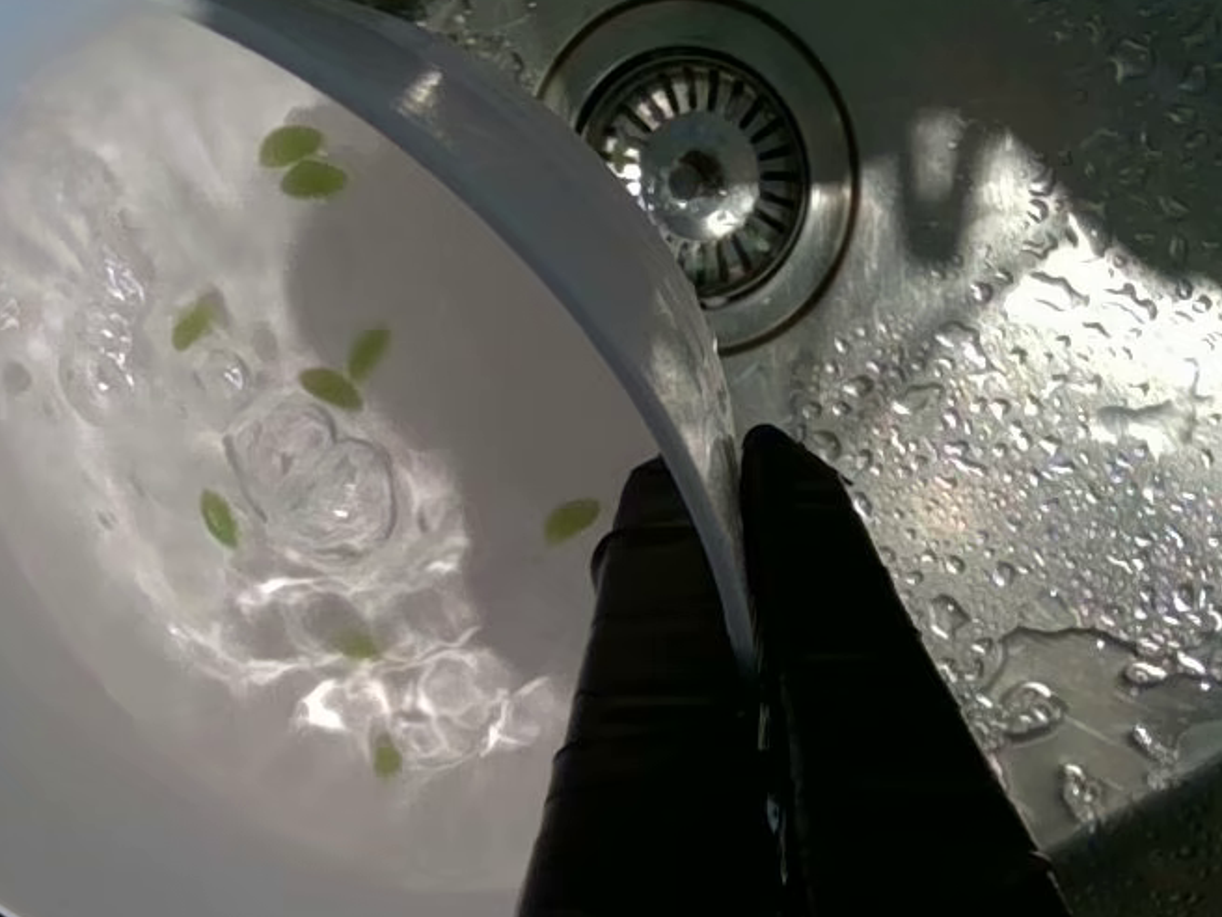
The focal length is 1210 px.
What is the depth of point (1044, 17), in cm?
33.0
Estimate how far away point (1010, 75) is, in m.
0.339
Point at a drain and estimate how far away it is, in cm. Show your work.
Position in the image: (686, 88)
Edges: (626, 5), (823, 284)
Size in the image = √((823 − 626)² + (284 − 5)²) = 342 px
Real size ≈ 10.5 cm
Depth = focal length × real size ÷ size in the image = 1210 × 10.5 ÷ 342 = 37.1 cm
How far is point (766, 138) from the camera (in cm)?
37.3
